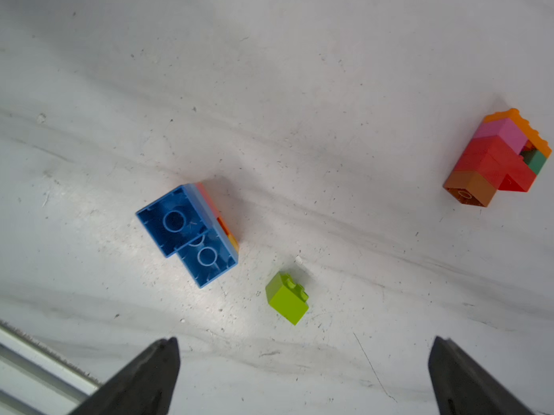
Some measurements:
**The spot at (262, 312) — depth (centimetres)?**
25.7 cm

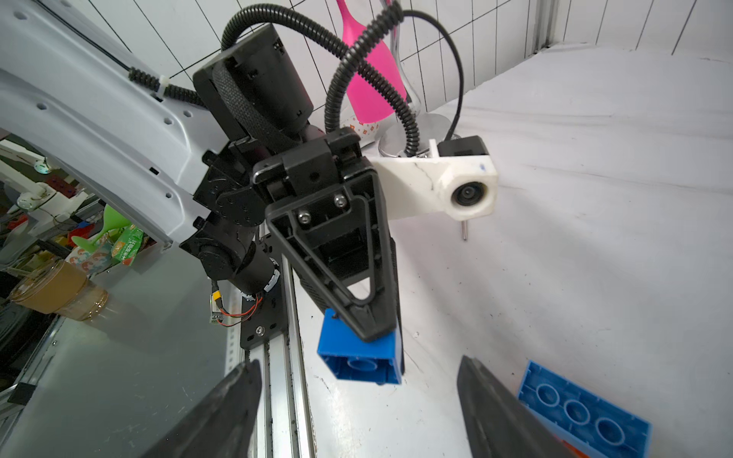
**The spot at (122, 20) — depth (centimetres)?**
41.9 cm

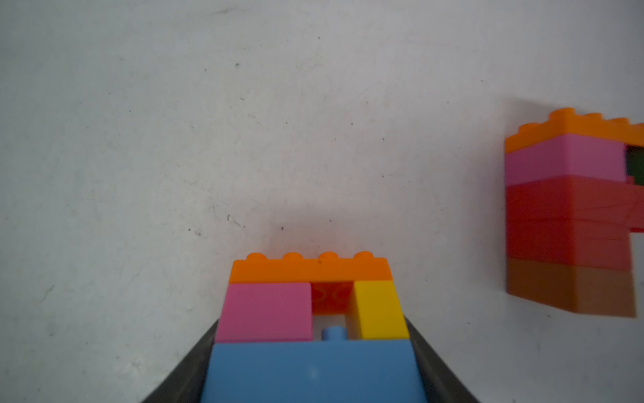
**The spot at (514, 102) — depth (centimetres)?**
14.6 cm

